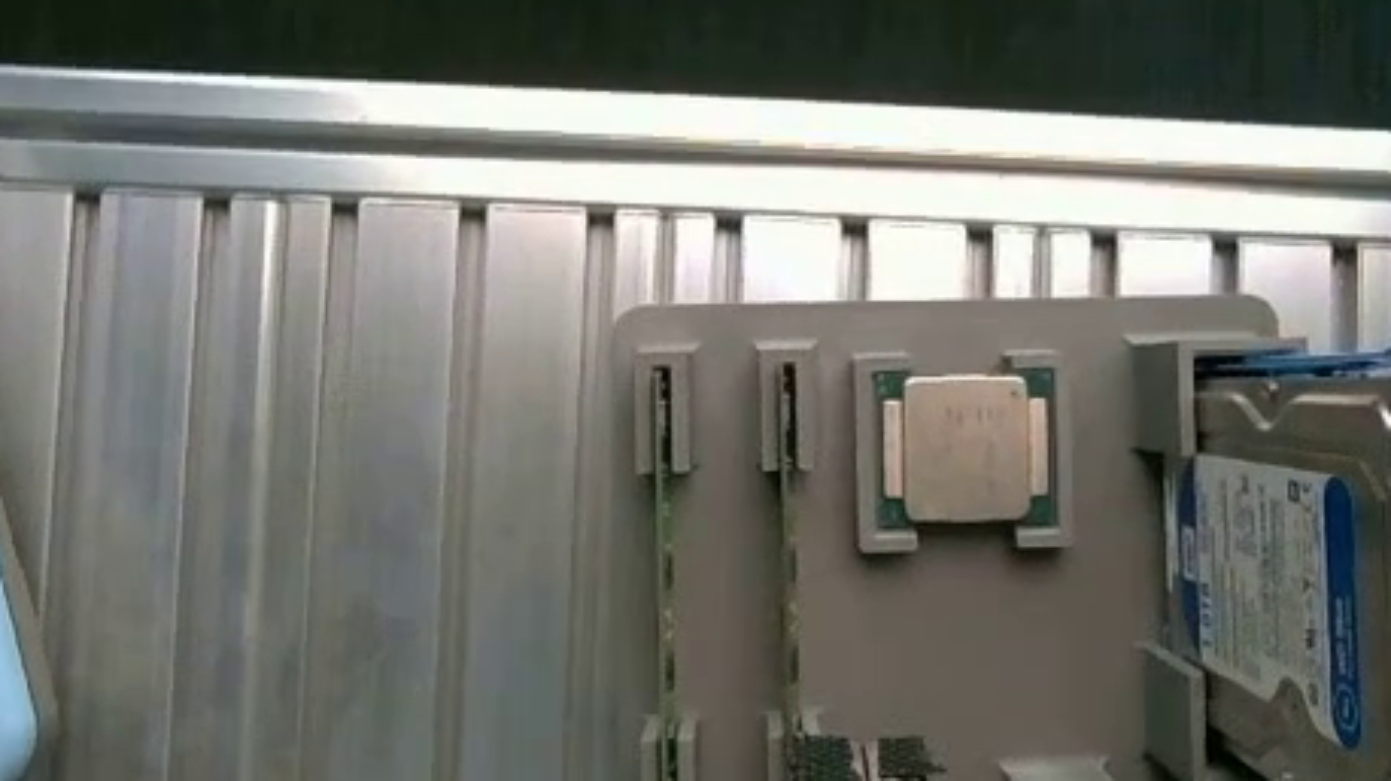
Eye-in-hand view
Does a leftward nudge carry the square silver processor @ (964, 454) away from the centre or toward the centre of the image? Toward the centre.
To slide the hard drive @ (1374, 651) until it touches the square silver processor, which way, right or left, must the hard drive be pushed as seen in the image? Left.
